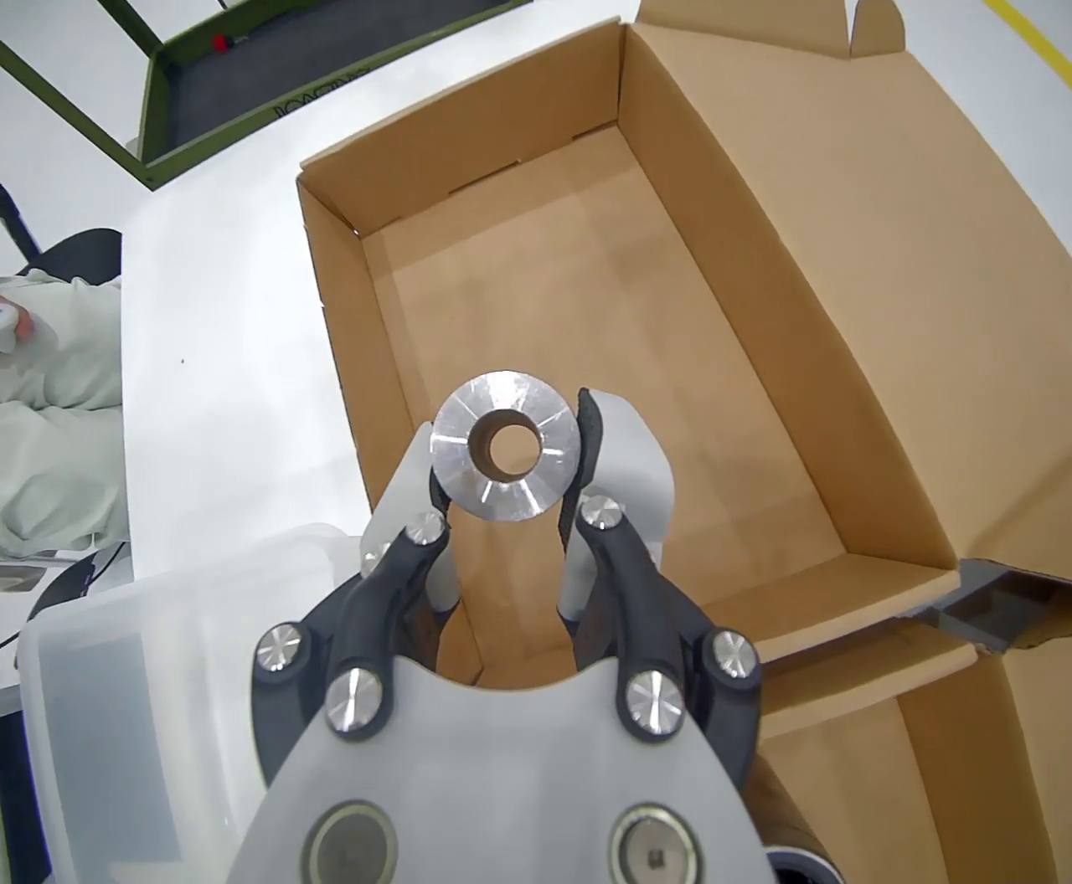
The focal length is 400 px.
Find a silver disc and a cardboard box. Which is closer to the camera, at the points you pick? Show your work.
Silver disc: at (497, 400), depth ≈ 10.5 cm
Cardboard box: at (731, 216), depth ≈ 19.6 cm
Comparison: 10.5 < 19.6
Closer to the camera: silver disc
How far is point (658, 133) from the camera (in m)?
0.23
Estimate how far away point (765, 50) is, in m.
0.24
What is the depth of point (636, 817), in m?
0.05
